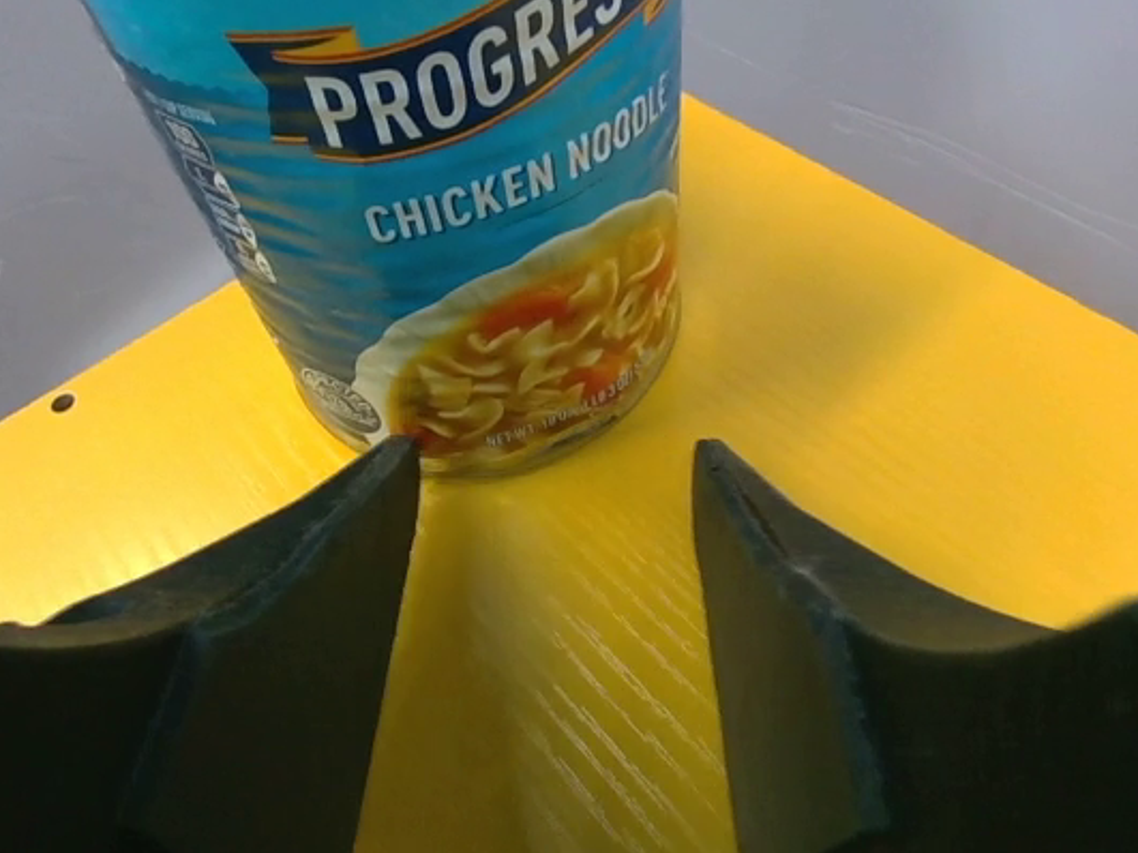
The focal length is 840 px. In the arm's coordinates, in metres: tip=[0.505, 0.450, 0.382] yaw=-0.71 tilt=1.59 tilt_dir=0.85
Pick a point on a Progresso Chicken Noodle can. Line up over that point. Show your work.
Progresso Chicken Noodle can: pixel (397, 54)
Spot straight below the gripper: (553, 459)
Offset right in the picture ≈ -0.008 m
Offset up in the picture ≈ -0.002 m
Picture right, in the arm's axes = (cos(yaw), sin(yaw)) = (cos(-0.71), sin(-0.71)) = (0.758, -0.652)
Picture up, in the arm's axes = (-sin(yaw), cos(yaw)) = (0.652, 0.758)
Move = offset right · picture right + offset up · picture up = -0.008 · (0.758, -0.652) + (-0.002) · (0.652, 0.758) = (-0.007, 0.004) m
New position = tip + move = (0.505, 0.450) + (-0.007, 0.004) = (0.498, 0.454) m
Distance to move = √((-0.007)² + 0.004²) = 0.008 m
Lined up before moving (within 0.02 m)? 0.008 < 0.02, so yes
